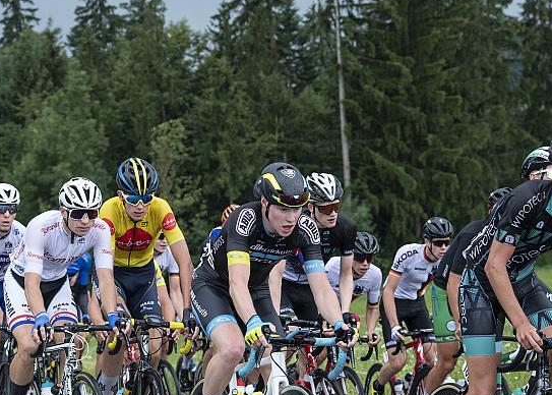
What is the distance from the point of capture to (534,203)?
34.8 ft

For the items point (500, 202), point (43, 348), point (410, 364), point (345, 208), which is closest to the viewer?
point (500, 202)

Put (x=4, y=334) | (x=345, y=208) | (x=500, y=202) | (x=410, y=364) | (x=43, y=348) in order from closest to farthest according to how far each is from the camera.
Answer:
1. (x=500, y=202)
2. (x=43, y=348)
3. (x=4, y=334)
4. (x=410, y=364)
5. (x=345, y=208)

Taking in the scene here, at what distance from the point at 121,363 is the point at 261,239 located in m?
3.94

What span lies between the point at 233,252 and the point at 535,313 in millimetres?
2222

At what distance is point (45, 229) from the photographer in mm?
15094

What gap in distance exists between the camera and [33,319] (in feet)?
49.7

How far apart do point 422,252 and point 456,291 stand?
5.06 metres

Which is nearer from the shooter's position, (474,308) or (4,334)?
(474,308)

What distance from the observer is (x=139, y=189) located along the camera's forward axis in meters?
15.9

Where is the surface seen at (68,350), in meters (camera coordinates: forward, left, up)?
(13.79, 1.69, -1.25)

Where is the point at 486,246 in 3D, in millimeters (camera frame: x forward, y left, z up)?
(11658, -1455, -341)

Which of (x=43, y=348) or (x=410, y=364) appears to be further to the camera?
(x=410, y=364)

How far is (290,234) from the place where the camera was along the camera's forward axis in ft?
41.3

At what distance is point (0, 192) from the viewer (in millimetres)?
18379

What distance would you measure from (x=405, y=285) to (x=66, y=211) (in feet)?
20.1

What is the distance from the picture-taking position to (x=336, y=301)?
12.7 metres

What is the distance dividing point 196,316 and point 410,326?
7522 mm

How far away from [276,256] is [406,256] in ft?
19.2

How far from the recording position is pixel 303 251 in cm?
1307

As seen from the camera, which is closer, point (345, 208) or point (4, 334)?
point (4, 334)

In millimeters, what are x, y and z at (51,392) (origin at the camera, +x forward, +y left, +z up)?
(14308, 1902, -1648)

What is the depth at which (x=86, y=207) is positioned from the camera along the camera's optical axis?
47.3ft
